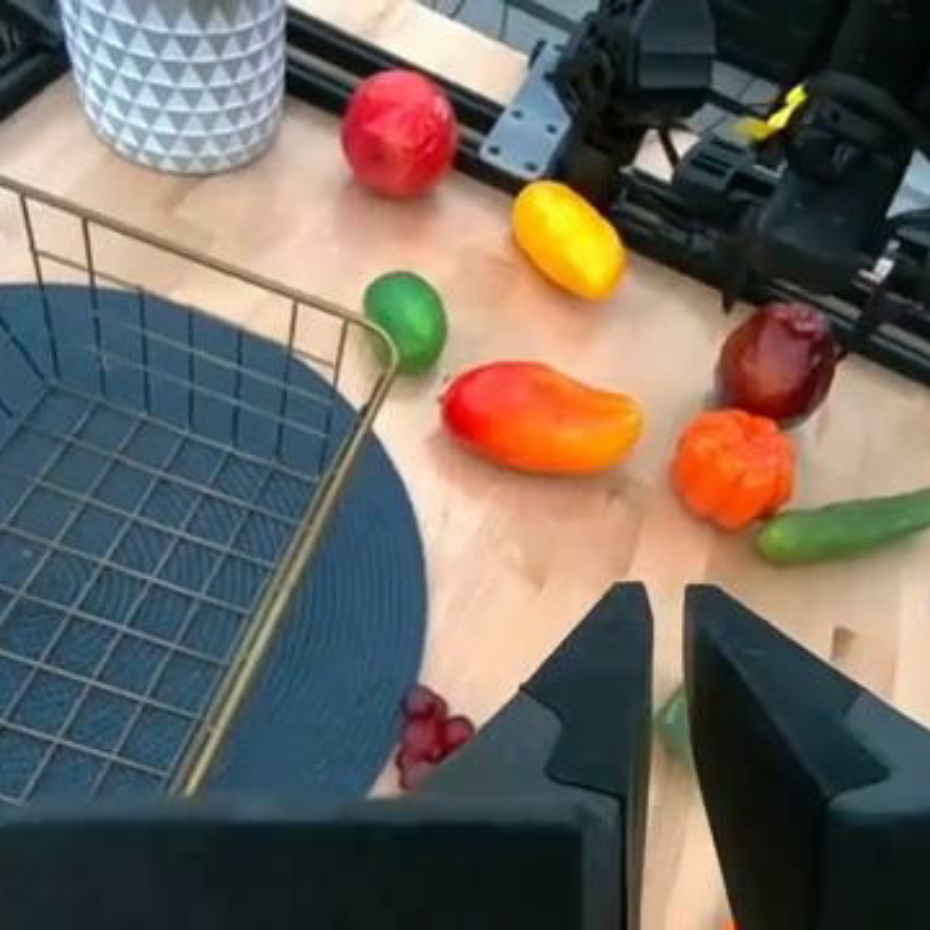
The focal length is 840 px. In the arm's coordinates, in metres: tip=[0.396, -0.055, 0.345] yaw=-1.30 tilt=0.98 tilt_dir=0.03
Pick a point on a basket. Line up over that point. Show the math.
Basket: at (55, 450)
Going straight down, the gripper lands at: (362, 914)
Error right in the picture ~ -0.194 m
Error up in the picture ~ 0.214 m
Picture right, in the arm's axes = (cos(yaw), sin(yaw)) = (cos(-1.30), sin(-1.30)) = (0.267, -0.964)
Picture up, in the arm's axes = (-sin(yaw), cos(yaw)) = (0.964, 0.267)
Move = error right * picture right + error up * picture up = -0.194 * (0.267, -0.964) + 0.214 * (0.964, 0.267) = (0.154, 0.244) m
Goal = tip + move = (0.396, -0.055) + (0.154, 0.244) = (0.550, 0.189) m
Length of the move = sqrt(0.154**2 + 0.244**2) = 0.289 m
Lined up already (within 0.02 m)? 0.289 >= 0.02, so no
